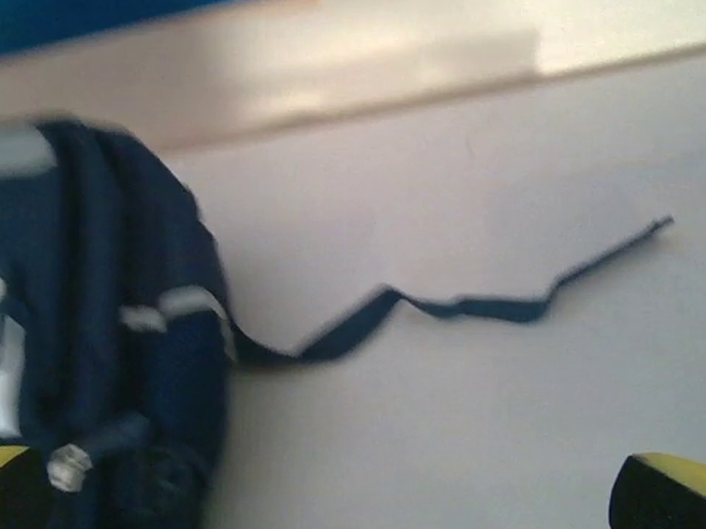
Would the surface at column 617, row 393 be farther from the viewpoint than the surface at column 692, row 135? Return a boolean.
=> false
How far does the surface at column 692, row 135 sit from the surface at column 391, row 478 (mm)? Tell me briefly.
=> ~350 millimetres
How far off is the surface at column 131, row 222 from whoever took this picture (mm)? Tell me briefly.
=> 315 millimetres, roughly.
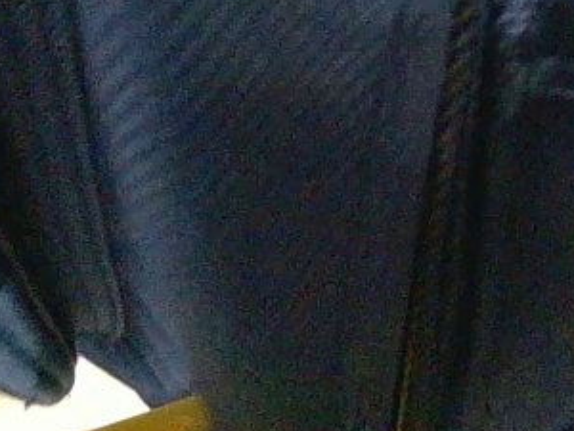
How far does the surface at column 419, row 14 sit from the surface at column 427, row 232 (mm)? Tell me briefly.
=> ~20 millimetres
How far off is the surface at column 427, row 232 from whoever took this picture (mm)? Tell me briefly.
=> 68 millimetres, roughly.
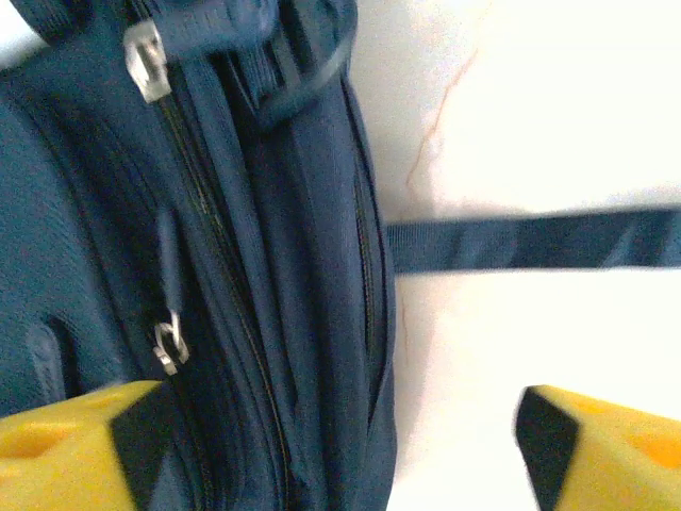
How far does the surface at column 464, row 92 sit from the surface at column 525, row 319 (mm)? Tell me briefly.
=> ~105 millimetres
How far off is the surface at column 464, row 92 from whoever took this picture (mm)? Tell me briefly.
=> 184 millimetres, roughly.
